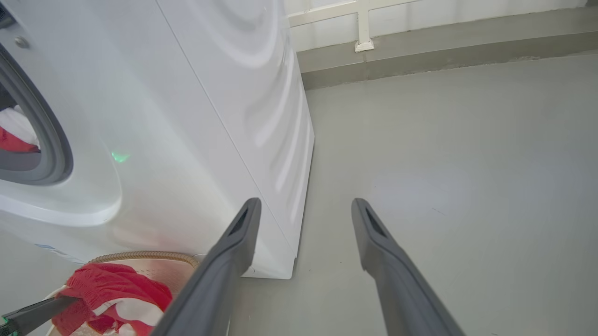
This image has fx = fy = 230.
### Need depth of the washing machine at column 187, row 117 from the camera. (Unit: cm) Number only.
18

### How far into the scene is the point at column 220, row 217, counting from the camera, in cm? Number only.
28

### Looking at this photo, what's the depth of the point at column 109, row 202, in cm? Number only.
32

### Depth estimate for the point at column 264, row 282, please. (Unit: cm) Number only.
47

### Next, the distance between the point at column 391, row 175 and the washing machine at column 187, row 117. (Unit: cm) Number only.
52

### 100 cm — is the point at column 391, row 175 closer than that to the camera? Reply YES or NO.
YES

